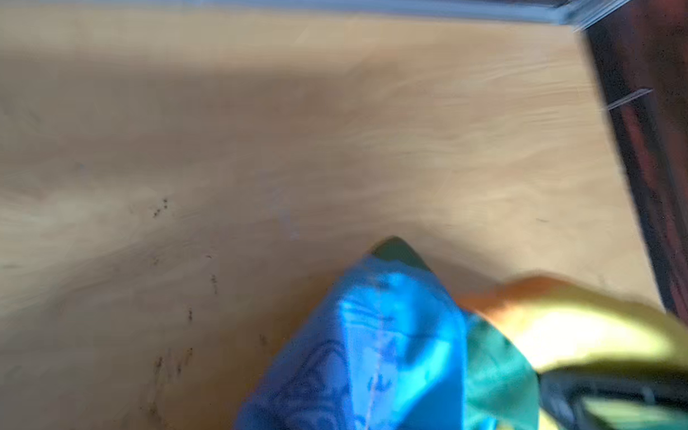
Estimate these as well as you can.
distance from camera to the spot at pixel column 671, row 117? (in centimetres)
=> 48.3 cm
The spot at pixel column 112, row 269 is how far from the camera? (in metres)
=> 0.215 m
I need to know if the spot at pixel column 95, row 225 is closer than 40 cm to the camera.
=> yes
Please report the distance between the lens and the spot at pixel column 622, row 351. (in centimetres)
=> 13.2 cm
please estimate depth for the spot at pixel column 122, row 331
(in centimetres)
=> 21.0 cm
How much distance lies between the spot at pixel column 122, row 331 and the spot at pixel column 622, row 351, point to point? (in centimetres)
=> 24.0 cm
